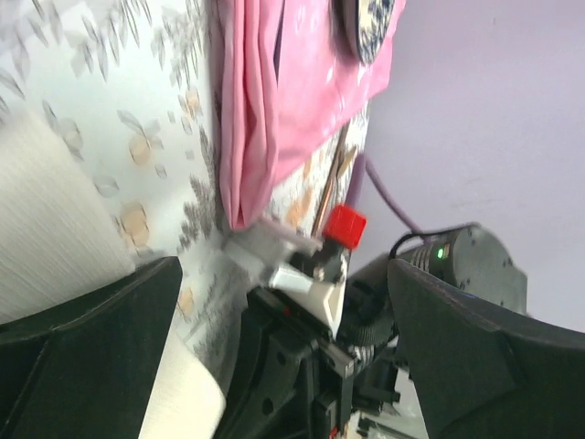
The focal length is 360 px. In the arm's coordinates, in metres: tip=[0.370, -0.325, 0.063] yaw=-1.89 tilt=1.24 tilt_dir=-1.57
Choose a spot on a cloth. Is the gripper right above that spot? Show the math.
Cloth: at (275, 125)
Where the gripper would land: (188, 243)
Offset right in the picture ≈ 0.046 m
Offset up in the picture ≈ 0.043 m
Picture right, in the arm's axes = (cos(yaw), sin(yaw)) = (cos(-1.89), sin(-1.89)) = (-0.314, -0.949)
Picture up, in the arm's axes = (-sin(yaw), cos(yaw)) = (0.949, -0.314)
Move = offset right × picture right + offset up × picture up = 0.046 × (-0.314, -0.949) + 0.043 × (0.949, -0.314) = (0.026, -0.057) m
New position = tip + move = (0.370, -0.325) + (0.026, -0.057) = (0.396, -0.382) m
Distance to move = √(0.026² + (-0.057)²) = 0.063 m
Lined up (within 0.02 m)? 0.063 ≥ 0.02, so no
